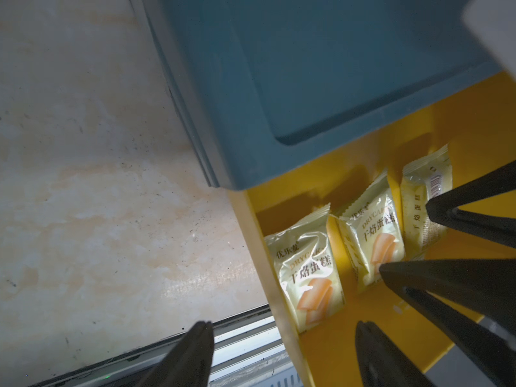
The blue case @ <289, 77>: how far in front of the fingers, along the direction the hand points?
13mm
The blue case — how much sideways and how much up or down to line up?
A. right by 4mm, down by 90mm
B. right by 4mm, up by 90mm
B
To aim at the barcode-up packet @ <426, 173>, where should the TCP go, across and up or down?
A. left by 116mm, up by 32mm
B. right by 116mm, down by 32mm
C. left by 116mm, down by 32mm
D. right by 116mm, up by 32mm
D
Along the line the hand is pointing, how far ahead of the fingertips does the barcode-up packet @ <426, 173> lie?
A. 33mm
B. 97mm
C. 68mm
D. 48mm
B
